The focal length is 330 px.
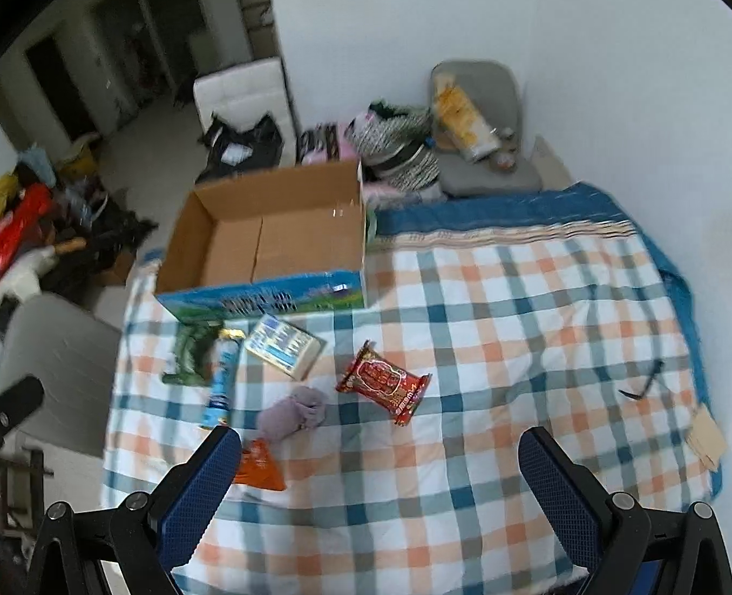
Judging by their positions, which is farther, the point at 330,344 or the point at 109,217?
the point at 109,217

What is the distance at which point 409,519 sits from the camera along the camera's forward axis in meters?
0.366

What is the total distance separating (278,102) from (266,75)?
13.5 centimetres

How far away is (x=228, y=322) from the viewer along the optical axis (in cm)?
53.0

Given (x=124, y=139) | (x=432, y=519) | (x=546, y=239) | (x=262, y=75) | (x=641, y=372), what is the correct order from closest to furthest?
(x=432, y=519), (x=641, y=372), (x=546, y=239), (x=262, y=75), (x=124, y=139)

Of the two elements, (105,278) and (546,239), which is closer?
(546,239)

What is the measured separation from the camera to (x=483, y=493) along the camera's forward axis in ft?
1.241

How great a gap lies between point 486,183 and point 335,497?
1100 mm

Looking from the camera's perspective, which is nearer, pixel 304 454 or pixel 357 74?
pixel 304 454

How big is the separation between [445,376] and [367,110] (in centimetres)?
116.5

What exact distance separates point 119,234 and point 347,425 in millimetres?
1790

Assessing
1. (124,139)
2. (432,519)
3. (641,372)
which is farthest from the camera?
(124,139)

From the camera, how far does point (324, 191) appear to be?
0.588 m

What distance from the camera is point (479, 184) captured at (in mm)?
1106

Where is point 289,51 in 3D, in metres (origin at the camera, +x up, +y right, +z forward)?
(0.939, -0.295, 0.982)

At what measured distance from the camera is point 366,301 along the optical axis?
1.695 ft

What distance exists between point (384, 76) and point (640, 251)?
1.080m

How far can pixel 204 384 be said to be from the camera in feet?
1.553

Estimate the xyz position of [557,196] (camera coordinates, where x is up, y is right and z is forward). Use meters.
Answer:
(0.241, 0.429, 0.643)

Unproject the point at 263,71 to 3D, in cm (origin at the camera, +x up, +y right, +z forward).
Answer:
(87.6, -39.6, 101.9)

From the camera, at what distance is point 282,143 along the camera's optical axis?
1264 millimetres

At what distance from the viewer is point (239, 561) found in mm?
331

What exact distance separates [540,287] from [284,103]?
116.1cm
